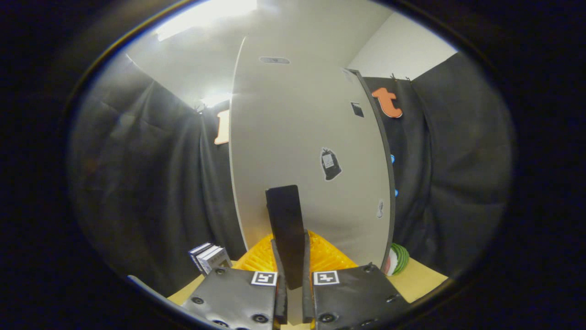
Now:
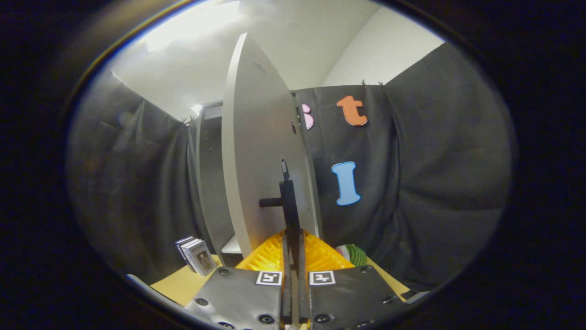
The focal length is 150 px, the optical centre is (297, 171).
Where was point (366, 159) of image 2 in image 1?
[403, 152]
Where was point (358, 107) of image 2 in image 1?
[392, 99]
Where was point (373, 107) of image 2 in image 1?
[406, 100]
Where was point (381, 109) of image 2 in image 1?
[413, 103]
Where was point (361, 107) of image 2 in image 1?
[395, 100]
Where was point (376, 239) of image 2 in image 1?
[407, 236]
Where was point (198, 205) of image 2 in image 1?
[212, 200]
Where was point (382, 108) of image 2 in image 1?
[413, 103]
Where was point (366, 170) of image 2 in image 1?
[403, 164]
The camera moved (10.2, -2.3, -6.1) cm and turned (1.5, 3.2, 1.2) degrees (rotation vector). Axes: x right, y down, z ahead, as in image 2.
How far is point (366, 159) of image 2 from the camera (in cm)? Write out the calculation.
Same point in image 1: (403, 152)
Lens distortion: too large to triangulate
Depth by eye ≈ 54.8 cm
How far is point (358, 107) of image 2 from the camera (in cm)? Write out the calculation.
Same point in image 1: (392, 99)
Lens distortion: too large to triangulate
Depth by eye ≈ 57.2 cm
